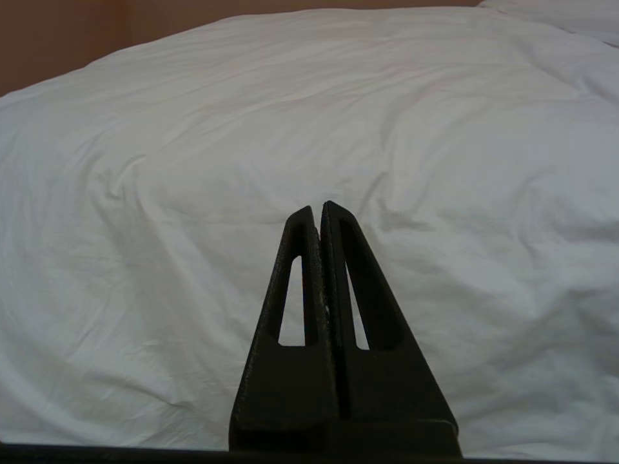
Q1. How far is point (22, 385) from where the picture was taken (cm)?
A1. 43.5 cm

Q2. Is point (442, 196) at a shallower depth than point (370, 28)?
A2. Yes

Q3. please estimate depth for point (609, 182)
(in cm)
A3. 45.2 cm

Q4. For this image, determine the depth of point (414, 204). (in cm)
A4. 45.5 cm

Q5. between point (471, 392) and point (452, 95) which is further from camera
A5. Point (452, 95)

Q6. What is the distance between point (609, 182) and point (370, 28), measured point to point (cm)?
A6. 98.4 cm

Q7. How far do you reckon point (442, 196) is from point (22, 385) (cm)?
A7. 50.2 cm

